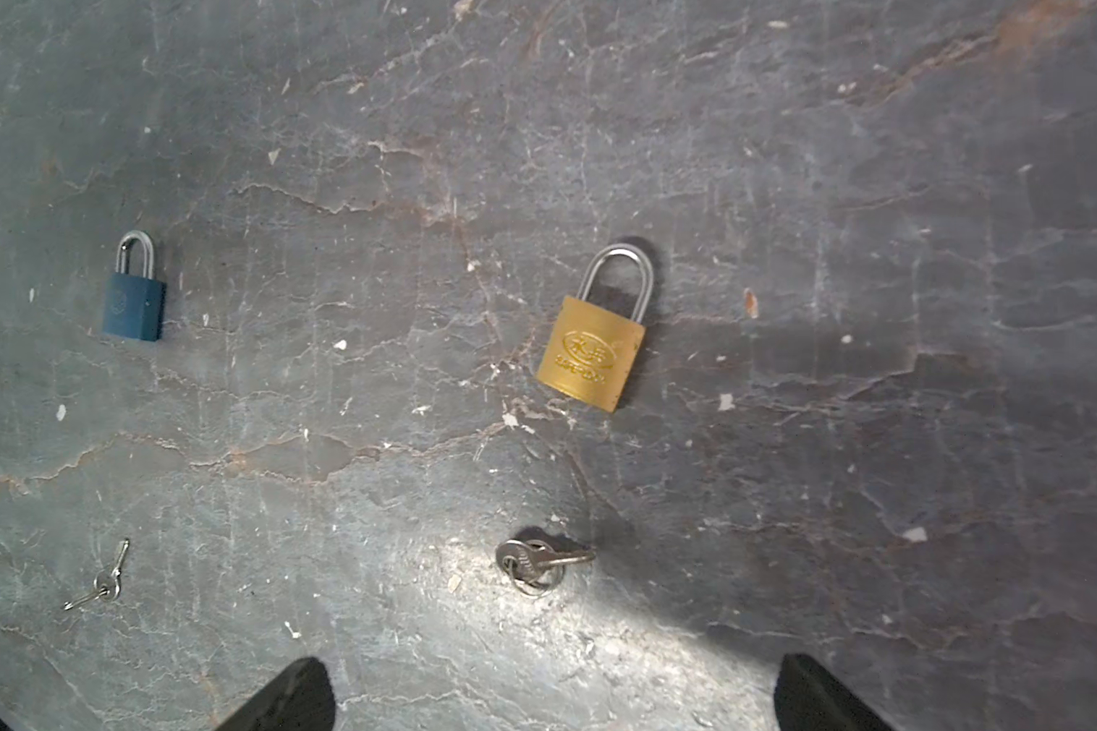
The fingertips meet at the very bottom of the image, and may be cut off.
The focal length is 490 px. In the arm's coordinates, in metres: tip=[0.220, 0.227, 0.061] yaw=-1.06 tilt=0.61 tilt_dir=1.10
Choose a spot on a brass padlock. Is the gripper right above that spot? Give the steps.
Brass padlock: at (591, 354)
Spot straight below the gripper: (612, 603)
Offset right in the picture: about -0.002 m
Offset up in the picture: about 0.068 m
Picture right, in the arm's axes = (cos(yaw), sin(yaw)) = (cos(-1.06), sin(-1.06)) = (0.489, -0.872)
Picture up, in the arm's axes = (-sin(yaw), cos(yaw)) = (0.872, 0.489)
Move = offset right * picture right + offset up * picture up = -0.002 * (0.489, -0.872) + 0.068 * (0.872, 0.489) = (0.058, 0.035) m
Target = tip + move = (0.220, 0.227) + (0.058, 0.035) = (0.278, 0.262) m
Distance to move = sqrt(0.058^2 + 0.035^2) = 0.068 m
Lined up (within 0.02 m)? 0.068 >= 0.02, so no
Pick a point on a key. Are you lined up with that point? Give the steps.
Key: at (538, 562)
Spot straight below the gripper: (612, 603)
Offset right in the picture: about -0.022 m
Offset up in the picture: about 0.010 m
Picture right, in the arm's axes = (cos(yaw), sin(yaw)) = (cos(-1.06), sin(-1.06)) = (0.489, -0.872)
Picture up, in the arm's axes = (-sin(yaw), cos(yaw)) = (0.872, 0.489)
Move = offset right * picture right + offset up * picture up = -0.022 * (0.489, -0.872) + 0.010 * (0.872, 0.489) = (-0.002, 0.024) m
Target = tip + move = (0.220, 0.227) + (-0.002, 0.024) = (0.218, 0.251) m
Distance to move = sqrt((-0.002)^2 + 0.024^2) = 0.024 m
Lined up (within 0.02 m)? 0.024 >= 0.02, so no
